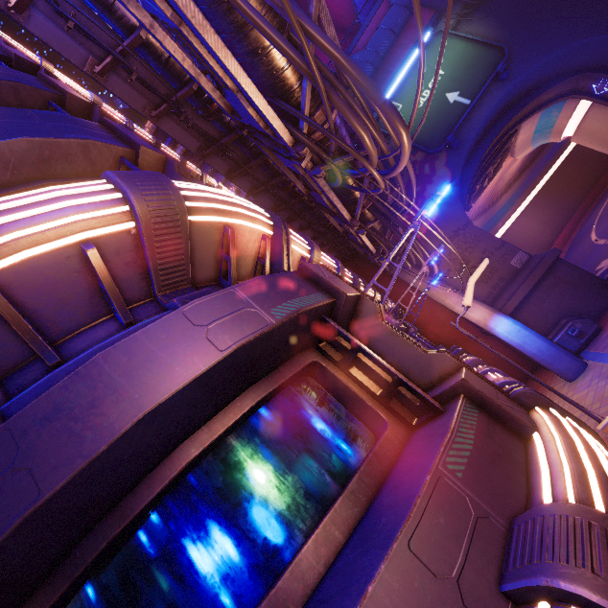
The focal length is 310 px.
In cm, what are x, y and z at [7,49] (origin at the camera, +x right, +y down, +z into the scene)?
(-762, -654, 786)

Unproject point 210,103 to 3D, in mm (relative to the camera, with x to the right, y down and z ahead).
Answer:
(-2610, -5612, 8562)

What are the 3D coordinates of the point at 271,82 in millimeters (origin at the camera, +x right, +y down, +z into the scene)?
(-633, -4365, 6056)

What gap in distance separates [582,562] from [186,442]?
2.56m

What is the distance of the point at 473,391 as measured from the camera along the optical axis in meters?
3.08

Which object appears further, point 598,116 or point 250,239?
point 598,116

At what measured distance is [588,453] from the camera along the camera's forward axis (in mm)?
2413

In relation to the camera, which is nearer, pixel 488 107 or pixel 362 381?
pixel 362 381

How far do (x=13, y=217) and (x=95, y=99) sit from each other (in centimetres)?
1497

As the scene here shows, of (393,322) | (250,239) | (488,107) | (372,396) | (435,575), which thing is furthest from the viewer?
(488,107)

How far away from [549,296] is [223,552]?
21.7m

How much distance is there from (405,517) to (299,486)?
0.95 metres

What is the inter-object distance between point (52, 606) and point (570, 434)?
416 cm

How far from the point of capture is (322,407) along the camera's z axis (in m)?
3.25

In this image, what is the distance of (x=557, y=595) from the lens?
1.52 m

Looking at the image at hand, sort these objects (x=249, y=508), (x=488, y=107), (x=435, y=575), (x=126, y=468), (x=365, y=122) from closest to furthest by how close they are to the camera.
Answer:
(x=435, y=575)
(x=126, y=468)
(x=249, y=508)
(x=365, y=122)
(x=488, y=107)

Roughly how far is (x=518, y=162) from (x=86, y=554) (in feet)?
192

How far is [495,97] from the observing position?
20396 mm

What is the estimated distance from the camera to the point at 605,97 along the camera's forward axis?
2181 cm

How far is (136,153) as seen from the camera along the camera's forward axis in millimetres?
5506

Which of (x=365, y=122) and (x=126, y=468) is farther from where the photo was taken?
(x=365, y=122)

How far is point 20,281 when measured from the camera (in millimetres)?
2548

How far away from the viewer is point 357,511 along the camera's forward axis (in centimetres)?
236
